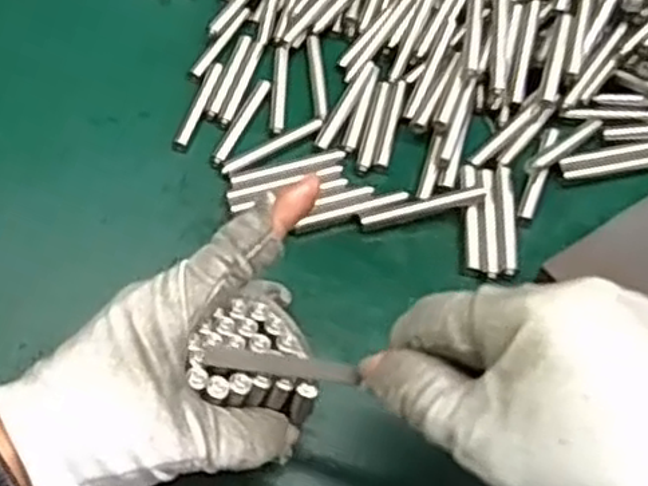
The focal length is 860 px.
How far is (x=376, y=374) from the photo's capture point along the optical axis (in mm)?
296

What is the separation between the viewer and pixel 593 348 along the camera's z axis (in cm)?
25.7

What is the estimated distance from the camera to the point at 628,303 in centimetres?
28.3

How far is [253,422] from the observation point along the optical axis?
0.312 meters

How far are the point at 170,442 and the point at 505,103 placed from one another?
0.257 m

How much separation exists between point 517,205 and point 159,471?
0.219 meters

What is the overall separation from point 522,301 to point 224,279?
0.100 m

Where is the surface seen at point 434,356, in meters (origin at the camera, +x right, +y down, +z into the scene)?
(0.032, 0.035, 0.287)

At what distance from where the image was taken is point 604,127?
1.516ft

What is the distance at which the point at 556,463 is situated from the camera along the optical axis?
25.4 cm

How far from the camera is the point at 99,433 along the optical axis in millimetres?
290

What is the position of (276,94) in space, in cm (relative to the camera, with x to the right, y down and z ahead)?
(-2.7, -7.8, 45.0)

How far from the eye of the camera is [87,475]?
28.9 cm

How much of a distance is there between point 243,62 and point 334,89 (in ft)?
0.167

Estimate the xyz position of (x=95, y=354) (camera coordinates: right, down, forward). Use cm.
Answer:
(-8.2, 4.0, 29.9)

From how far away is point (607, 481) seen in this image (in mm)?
247

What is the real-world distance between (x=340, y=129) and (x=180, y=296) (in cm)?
16.6

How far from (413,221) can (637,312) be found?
6.19 inches
